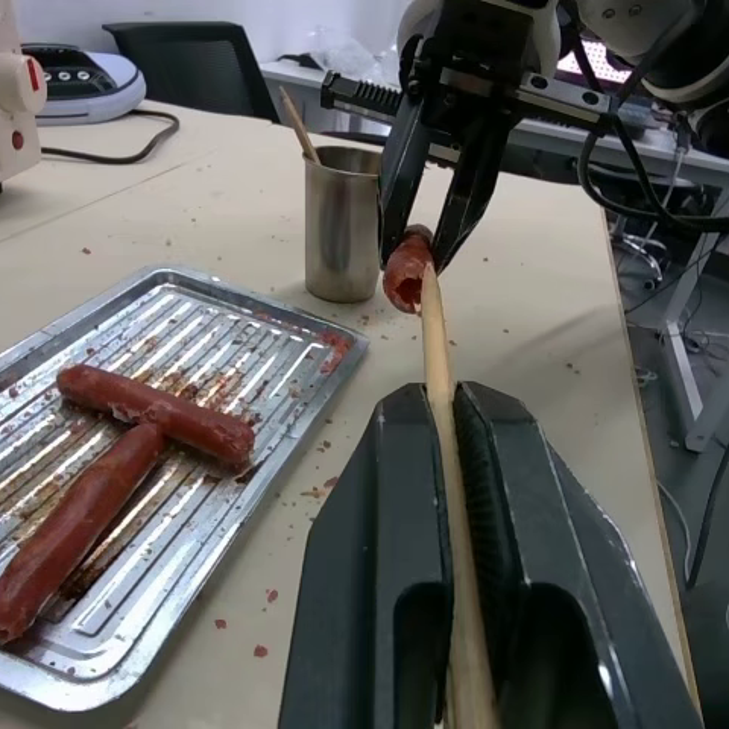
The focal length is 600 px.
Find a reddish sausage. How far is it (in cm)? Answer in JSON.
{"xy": [93, 500], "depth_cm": 20.8}
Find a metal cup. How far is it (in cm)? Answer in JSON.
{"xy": [340, 186], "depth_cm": 35.4}
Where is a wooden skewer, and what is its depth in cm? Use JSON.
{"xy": [471, 691], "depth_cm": 6.4}
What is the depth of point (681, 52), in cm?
28.6
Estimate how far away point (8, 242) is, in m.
0.416
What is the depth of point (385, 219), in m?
0.214
